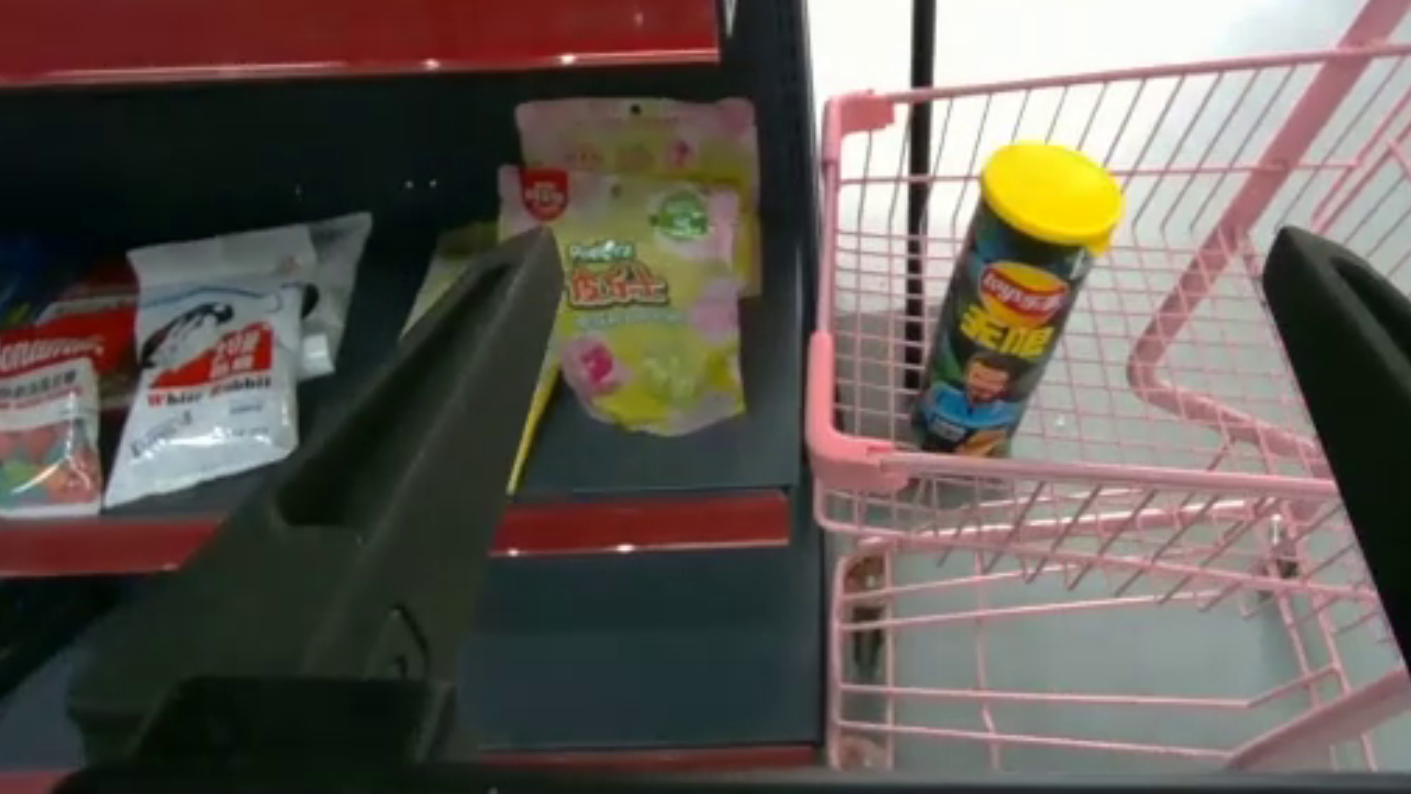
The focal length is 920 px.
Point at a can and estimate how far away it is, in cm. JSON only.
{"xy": [1049, 208], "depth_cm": 42.8}
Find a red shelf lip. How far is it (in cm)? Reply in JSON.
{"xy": [501, 15], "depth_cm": 37.0}
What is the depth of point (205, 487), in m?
0.679
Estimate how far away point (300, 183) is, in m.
0.816
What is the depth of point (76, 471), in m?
0.680
